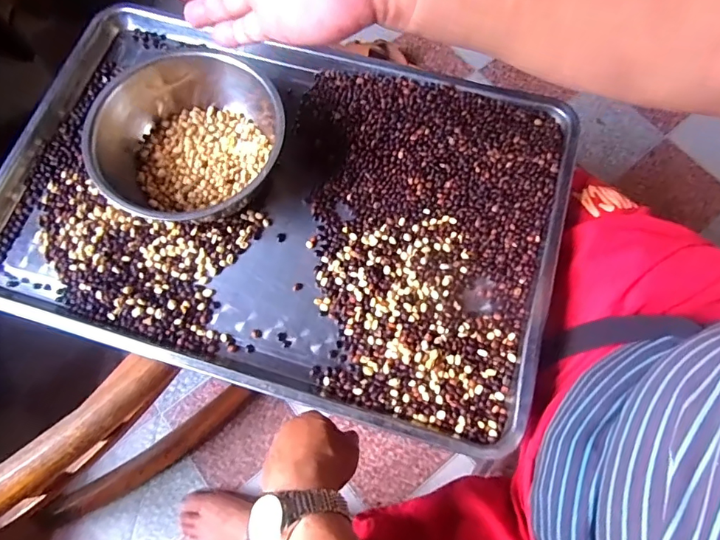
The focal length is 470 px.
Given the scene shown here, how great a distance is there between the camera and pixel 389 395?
442 millimetres

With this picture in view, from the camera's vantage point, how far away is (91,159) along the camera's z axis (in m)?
0.443

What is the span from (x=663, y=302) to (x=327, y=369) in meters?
0.327

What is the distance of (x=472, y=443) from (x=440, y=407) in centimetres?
4.1

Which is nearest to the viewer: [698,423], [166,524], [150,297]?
[698,423]

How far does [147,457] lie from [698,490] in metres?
0.760

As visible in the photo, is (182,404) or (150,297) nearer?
(150,297)

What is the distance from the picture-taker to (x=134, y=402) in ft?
1.519

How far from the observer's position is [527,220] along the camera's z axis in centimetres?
49.1

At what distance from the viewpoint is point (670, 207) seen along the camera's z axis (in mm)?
939

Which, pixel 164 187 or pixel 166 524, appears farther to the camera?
pixel 166 524

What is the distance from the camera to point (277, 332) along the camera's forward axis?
47.0cm

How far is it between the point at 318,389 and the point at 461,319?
15.7 centimetres

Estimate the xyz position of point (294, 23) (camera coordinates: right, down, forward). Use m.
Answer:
(-0.035, -0.133, 0.252)

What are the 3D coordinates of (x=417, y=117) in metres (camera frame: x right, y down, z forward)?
(0.065, -0.171, 0.524)

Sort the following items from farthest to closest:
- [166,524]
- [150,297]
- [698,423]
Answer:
[166,524]
[150,297]
[698,423]

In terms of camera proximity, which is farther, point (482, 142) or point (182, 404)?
point (182, 404)

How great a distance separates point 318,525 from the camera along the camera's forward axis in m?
0.335

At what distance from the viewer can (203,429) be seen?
805 mm

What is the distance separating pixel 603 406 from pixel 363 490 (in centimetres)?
54.6

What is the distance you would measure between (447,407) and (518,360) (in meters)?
0.084

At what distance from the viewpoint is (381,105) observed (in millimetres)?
533

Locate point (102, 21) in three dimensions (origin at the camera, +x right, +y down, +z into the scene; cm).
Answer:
(-31.8, -30.8, 57.7)
